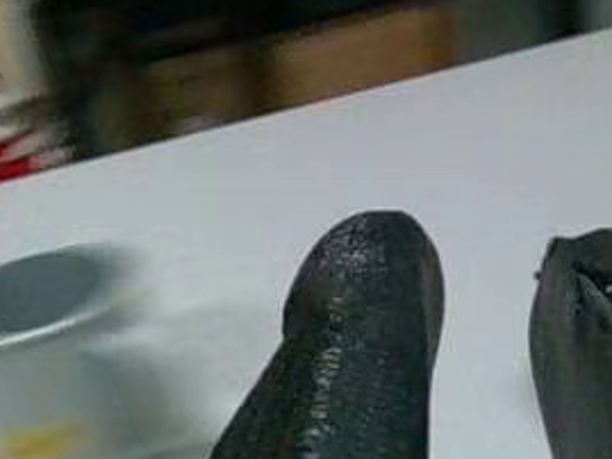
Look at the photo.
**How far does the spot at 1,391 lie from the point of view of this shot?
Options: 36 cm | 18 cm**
36 cm

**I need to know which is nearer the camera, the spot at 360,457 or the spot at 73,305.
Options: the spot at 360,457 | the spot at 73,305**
the spot at 360,457

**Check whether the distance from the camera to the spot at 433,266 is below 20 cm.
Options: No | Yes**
Yes

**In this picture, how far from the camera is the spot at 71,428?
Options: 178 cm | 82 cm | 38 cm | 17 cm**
38 cm

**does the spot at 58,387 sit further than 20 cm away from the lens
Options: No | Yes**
Yes

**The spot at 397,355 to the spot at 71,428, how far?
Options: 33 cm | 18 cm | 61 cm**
33 cm

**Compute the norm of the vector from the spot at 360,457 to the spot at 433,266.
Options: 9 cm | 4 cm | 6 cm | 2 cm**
4 cm

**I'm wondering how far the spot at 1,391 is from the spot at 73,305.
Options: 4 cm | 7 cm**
4 cm

